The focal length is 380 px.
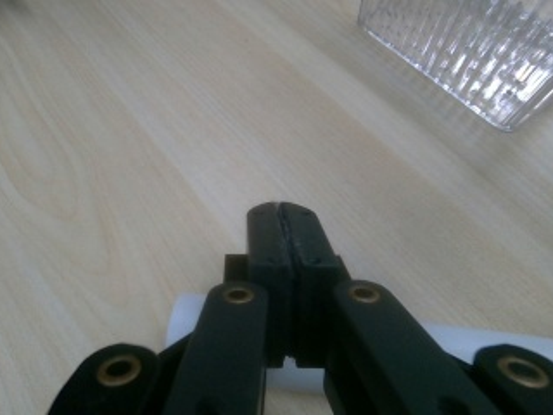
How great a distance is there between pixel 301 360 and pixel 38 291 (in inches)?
4.36

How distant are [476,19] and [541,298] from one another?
0.109 metres

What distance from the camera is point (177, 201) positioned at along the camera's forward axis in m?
0.155

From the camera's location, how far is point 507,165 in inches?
6.74

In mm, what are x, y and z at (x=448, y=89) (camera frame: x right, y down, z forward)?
(81, -56, 186)

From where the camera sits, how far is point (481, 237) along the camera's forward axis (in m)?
0.155

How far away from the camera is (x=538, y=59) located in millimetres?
148

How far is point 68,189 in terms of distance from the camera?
0.155 meters

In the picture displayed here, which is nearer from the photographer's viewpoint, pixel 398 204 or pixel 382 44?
pixel 398 204

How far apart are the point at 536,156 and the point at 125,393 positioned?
18.8 centimetres

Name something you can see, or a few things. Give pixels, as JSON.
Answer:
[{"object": "clear box", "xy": [491, 52]}, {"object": "white tube", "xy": [534, 346]}]

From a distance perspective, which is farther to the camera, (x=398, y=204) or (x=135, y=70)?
(x=135, y=70)

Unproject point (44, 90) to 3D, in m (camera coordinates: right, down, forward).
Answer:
(-0.117, -0.059, 0.178)

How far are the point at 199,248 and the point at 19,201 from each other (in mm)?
82

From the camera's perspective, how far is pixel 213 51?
7.66 inches

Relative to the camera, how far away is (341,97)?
184 mm

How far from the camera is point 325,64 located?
0.193 m

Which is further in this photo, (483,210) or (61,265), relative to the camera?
(483,210)
